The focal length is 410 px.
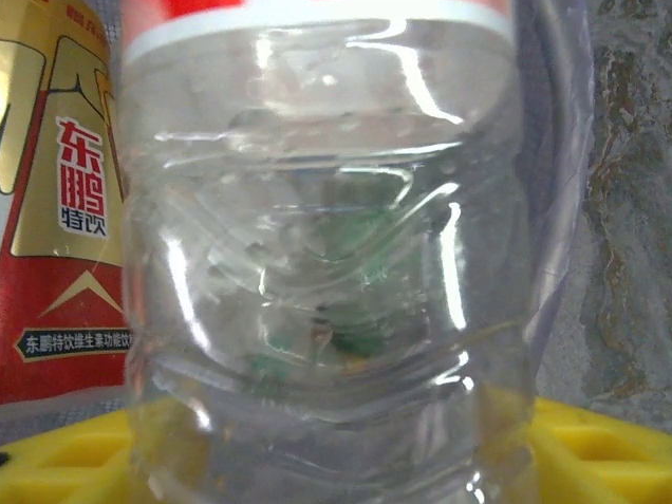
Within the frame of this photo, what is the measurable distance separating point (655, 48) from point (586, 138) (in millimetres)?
105

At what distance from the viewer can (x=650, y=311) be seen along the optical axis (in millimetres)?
349

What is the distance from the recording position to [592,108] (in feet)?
1.248

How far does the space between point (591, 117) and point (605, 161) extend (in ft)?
0.143

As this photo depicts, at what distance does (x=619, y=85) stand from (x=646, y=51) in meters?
0.039

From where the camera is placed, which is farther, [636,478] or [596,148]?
[596,148]

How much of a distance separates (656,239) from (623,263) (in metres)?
0.035

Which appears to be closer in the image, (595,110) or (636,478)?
(636,478)

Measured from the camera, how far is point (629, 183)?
0.366m

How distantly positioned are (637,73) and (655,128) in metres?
0.055

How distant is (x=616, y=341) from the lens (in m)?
0.350

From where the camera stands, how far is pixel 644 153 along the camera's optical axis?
0.366m

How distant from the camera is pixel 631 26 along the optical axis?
0.383 metres

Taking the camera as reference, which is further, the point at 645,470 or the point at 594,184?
the point at 594,184

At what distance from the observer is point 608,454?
0.070 metres

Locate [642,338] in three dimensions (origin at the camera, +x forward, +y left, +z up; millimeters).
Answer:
(347, -262, -74)

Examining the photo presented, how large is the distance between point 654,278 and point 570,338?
0.088 meters

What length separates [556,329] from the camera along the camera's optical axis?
1.184 feet

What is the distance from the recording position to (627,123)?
373mm

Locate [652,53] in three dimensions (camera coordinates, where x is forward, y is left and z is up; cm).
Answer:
(37.7, -29.2, 18.4)

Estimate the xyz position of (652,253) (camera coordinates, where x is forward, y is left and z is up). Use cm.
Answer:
(35.5, -27.6, -0.1)
